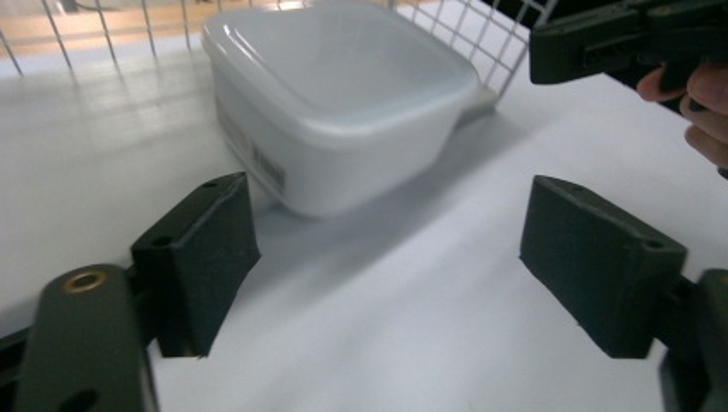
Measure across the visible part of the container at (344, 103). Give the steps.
Physical size ~ 14.4 cm
Edge pixels: (222, 125), (476, 73)
Size in the image = sqrt((476 - 222)**2 + (125 - 73)**2) = 259 px
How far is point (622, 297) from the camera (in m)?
0.073
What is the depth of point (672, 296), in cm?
7.0
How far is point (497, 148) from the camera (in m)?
0.304
